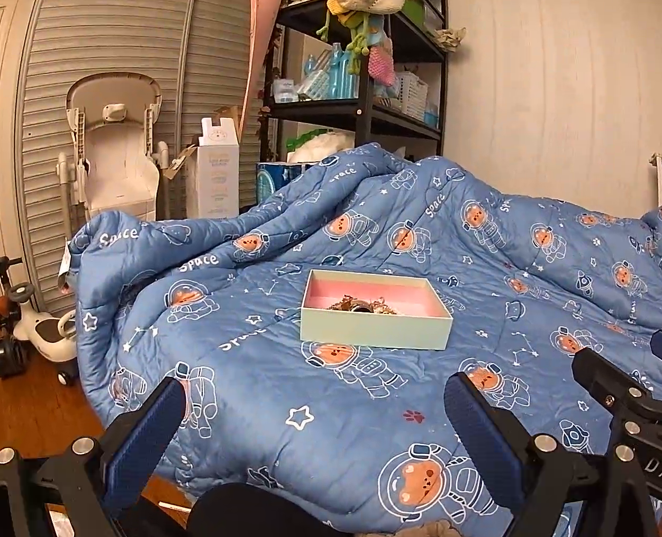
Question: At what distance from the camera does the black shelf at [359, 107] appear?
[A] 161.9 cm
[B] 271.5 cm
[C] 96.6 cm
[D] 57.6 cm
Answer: [C]

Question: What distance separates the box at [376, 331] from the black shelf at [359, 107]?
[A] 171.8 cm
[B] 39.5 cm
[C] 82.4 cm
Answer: [C]

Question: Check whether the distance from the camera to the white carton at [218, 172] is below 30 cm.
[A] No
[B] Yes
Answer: [A]

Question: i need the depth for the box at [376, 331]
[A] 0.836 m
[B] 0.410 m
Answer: [B]

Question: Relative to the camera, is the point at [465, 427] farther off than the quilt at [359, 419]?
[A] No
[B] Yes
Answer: [A]

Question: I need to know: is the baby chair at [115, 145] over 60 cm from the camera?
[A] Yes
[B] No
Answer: [A]

